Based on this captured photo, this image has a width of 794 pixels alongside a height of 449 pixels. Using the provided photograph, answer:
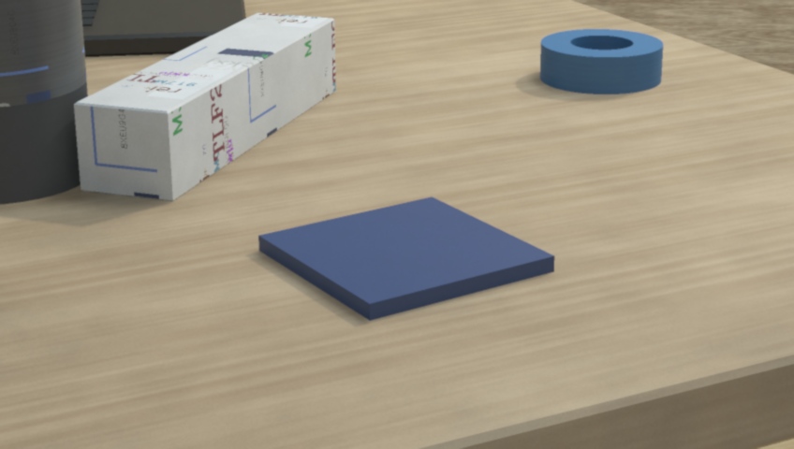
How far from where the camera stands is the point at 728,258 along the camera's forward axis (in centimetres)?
54.9

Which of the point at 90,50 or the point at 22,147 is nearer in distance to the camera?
the point at 22,147

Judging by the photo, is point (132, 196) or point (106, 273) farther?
point (132, 196)

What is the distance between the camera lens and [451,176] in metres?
0.639

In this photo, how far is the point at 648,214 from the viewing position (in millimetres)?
593

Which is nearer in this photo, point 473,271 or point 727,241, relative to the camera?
point 473,271

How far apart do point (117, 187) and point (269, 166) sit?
7.0 centimetres

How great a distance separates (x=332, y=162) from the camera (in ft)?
2.160

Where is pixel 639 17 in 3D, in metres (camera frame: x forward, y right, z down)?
(2.860, 0.455, -0.388)

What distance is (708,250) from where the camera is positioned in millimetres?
557

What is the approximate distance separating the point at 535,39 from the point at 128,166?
0.328 m

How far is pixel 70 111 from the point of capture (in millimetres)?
619

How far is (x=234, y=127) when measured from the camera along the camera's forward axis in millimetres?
658

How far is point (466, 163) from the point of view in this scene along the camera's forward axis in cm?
65.6

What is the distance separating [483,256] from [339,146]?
161mm

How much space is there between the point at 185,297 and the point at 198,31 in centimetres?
35.1

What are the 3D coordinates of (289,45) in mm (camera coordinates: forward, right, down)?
(704, -49, -83)

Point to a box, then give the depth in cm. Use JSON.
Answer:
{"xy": [203, 106], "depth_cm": 62.7}

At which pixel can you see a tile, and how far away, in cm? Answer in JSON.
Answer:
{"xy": [404, 256], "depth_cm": 53.6}
